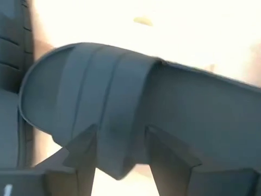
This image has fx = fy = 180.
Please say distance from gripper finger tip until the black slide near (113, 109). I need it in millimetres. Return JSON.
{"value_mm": 16}

